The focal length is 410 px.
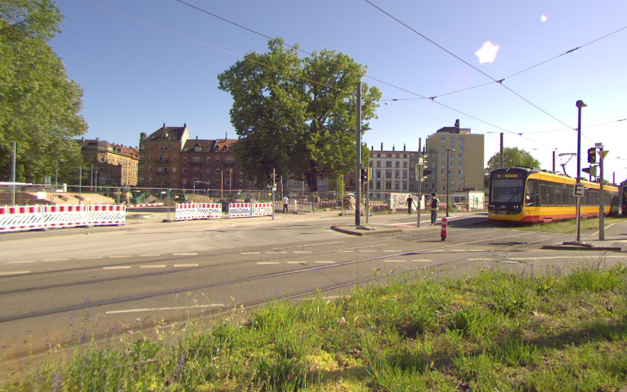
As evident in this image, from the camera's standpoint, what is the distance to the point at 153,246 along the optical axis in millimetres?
11142

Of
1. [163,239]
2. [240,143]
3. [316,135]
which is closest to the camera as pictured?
[163,239]

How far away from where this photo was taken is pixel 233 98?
5365 centimetres

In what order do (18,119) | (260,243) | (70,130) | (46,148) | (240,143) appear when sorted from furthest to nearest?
1. (240,143)
2. (70,130)
3. (46,148)
4. (18,119)
5. (260,243)

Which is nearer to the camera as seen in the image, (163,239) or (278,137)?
(163,239)

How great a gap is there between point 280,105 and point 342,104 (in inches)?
328

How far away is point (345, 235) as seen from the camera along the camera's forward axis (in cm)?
1522

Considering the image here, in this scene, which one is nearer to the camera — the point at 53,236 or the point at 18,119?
the point at 53,236

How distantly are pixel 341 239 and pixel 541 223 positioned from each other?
53.7 feet

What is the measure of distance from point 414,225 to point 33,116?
1045 inches

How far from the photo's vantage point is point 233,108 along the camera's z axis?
54953 millimetres

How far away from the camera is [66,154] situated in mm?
42085

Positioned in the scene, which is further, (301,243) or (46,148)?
(46,148)

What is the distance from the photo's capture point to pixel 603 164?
1629 cm

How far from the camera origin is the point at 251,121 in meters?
53.2

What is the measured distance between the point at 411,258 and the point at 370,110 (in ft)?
170

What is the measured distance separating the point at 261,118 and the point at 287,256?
1524 inches

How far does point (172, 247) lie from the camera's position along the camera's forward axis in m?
11.1

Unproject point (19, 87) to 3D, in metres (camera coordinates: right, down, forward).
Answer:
(-18.09, -6.43, 24.62)

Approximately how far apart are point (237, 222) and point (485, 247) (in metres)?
13.8

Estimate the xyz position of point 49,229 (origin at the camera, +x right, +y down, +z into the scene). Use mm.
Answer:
(-10969, 1324, 16754)

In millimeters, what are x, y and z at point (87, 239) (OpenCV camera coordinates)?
(-7238, 1347, 12968)

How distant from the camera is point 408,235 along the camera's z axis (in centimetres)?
1565
